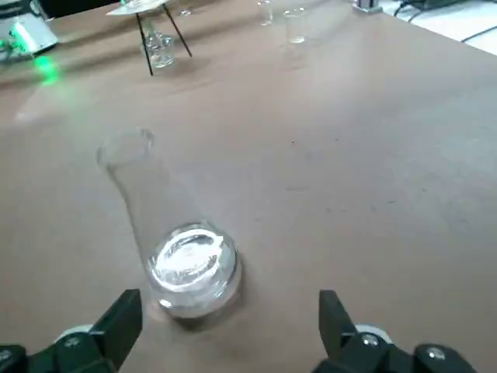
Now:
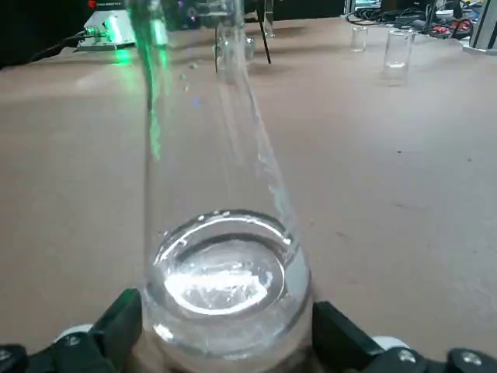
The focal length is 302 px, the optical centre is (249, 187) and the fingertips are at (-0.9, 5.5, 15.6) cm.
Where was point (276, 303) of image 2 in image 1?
[219, 270]
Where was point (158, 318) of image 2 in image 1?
[160, 296]
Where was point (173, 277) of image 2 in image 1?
[162, 273]
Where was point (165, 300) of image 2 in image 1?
[161, 287]
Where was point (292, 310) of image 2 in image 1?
[229, 271]
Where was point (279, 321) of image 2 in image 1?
[224, 278]
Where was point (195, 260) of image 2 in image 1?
[171, 260]
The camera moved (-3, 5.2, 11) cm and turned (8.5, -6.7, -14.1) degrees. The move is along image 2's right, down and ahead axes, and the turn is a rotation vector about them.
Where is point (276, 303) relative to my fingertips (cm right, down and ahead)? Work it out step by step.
In image 1: (219, 270)
Lens distortion: small
Corrected for the turn = (219, 270) rotated by (-8.5, 6.7, 14.1) degrees = (228, 313)
Shift in x = 228 − 276 = -48 px
Pixels from centre = 228 − 249 = -21 px
Depth = (focal length × move right − pixels from centre × move ahead) ÷ shift = (302 × (-3) − (-21) × 11) ÷ (-48) = (-906 − (-231)) ÷ (-48) = -675 ÷ (-48) = 14.1 cm
Right of the camera = (x − centre x) × depth ÷ focal length = (276 − 249) × 14.1 ÷ 302 = 1.3 cm
Down from the camera = (y − centre y) × depth ÷ focal length = (303 − 187) × 14.1 ÷ 302 = 5.4 cm
Offset = (right, down, depth) − fingertips = (1.3, 5.4, 14.1) − (-0.9, 5.5, 15.6) = (2.2, -0.1, -1.5) cm
Between the fingers? maybe
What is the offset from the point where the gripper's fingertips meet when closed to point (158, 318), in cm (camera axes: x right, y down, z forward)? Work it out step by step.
In image 1: (160, 296)
Lens distortion: small
Corrected for the turn = (160, 296) rotated by (-8.5, 6.7, 14.1) degrees = (163, 323)
Shift in x = 163 − 158 = 5 px, too small to triangulate
Depth ≈ 13.8 cm
Right of the camera = (x − centre x) × depth ÷ focal length = (158 − 249) × 13.8 ÷ 302 = -4.2 cm
Down from the camera = (y − centre y) × depth ÷ focal length = (318 − 187) × 13.8 ÷ 302 = 6.0 cm
Offset = (right, down, depth) − fingertips = (-4.2, 6.0, 13.8) − (-0.9, 5.5, 15.6) = (-3.3, 0.5, -1.8) cm
Between the fingers? maybe
